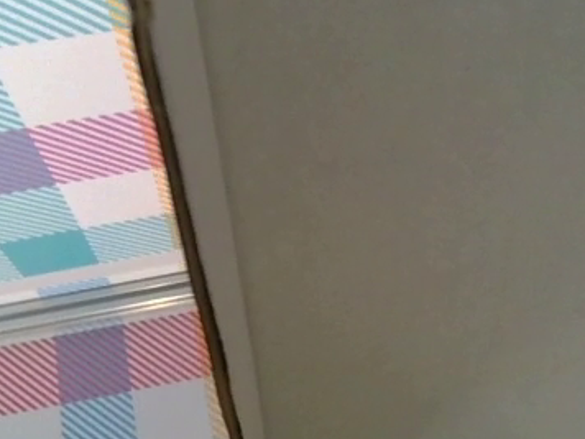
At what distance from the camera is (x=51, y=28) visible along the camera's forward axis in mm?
427

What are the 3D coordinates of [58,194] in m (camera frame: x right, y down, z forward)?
(-0.220, -0.023, 0.597)

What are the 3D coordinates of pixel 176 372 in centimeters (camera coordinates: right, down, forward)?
(-14.3, 18.8, 77.8)

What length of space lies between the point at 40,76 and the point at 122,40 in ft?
0.22

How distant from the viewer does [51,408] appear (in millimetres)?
748

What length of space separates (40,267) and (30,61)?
1.072 feet

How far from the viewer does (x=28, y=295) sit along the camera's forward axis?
0.77 meters

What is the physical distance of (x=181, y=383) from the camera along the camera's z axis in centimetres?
77.2

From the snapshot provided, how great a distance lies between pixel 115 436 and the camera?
0.74m

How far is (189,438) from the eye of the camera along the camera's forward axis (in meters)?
0.74

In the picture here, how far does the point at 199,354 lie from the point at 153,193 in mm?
251

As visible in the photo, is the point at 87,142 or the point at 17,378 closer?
the point at 87,142

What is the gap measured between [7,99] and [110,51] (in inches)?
3.53

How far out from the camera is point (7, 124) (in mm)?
497

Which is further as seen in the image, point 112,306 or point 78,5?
point 112,306

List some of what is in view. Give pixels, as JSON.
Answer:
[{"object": "pink thin cardboard paper box", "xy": [477, 191]}]

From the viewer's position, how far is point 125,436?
73.8 cm

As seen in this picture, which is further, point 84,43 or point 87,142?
point 87,142
